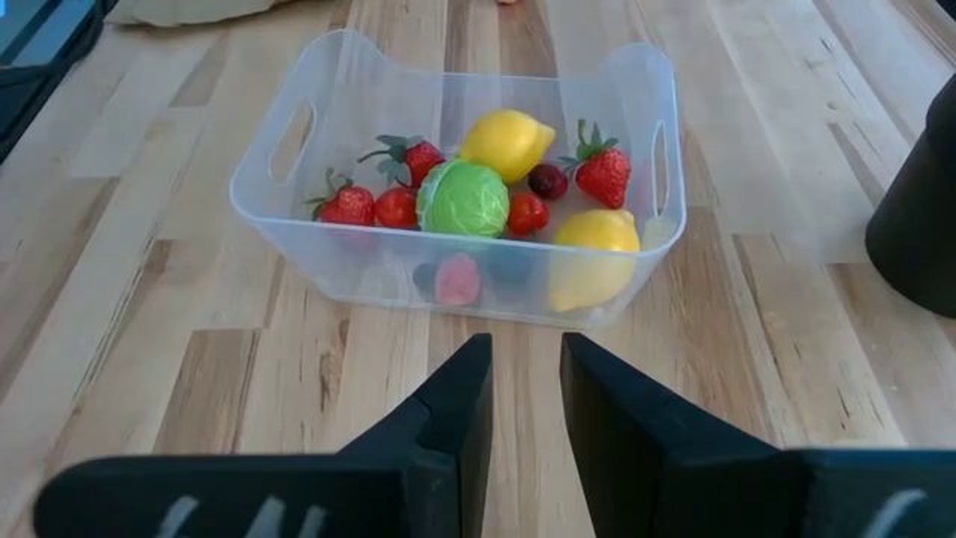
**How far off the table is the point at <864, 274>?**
approximately 0.000 metres

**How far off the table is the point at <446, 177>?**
approximately 0.046 metres

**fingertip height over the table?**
approximately 0.134 metres

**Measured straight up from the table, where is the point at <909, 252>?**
approximately 0.024 metres

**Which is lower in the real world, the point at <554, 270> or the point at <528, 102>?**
the point at <528, 102>

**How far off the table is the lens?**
approximately 0.237 metres

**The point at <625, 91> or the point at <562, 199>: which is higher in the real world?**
the point at <625, 91>

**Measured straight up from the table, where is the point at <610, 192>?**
approximately 0.020 metres

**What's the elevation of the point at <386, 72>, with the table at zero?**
approximately 0.046 metres

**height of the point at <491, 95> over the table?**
approximately 0.034 metres

